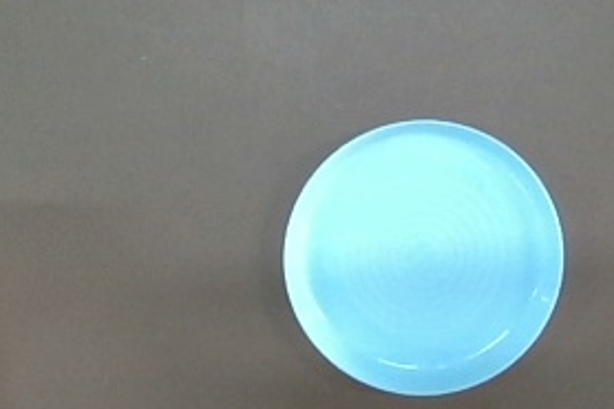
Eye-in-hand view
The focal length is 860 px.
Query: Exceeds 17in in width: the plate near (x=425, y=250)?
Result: no
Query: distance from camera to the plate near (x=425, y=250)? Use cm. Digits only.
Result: 58.1
